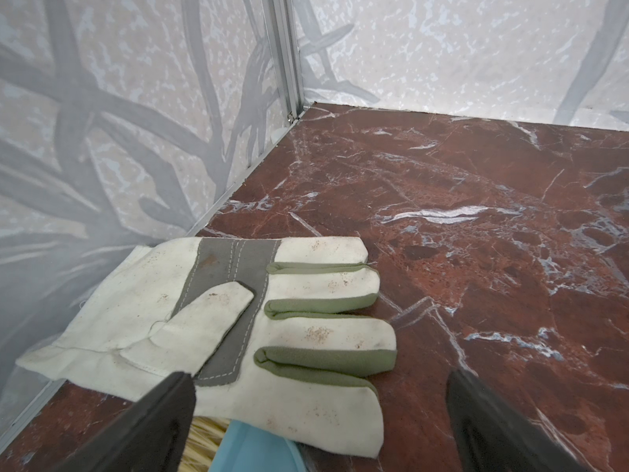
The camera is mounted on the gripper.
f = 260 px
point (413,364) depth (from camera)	17.0 centimeters
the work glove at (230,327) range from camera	18.8 centimeters
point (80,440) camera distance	16.5 centimeters
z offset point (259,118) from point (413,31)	7.4 centimeters
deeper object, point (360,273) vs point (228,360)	point (360,273)
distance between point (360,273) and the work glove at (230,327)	10.1 centimeters
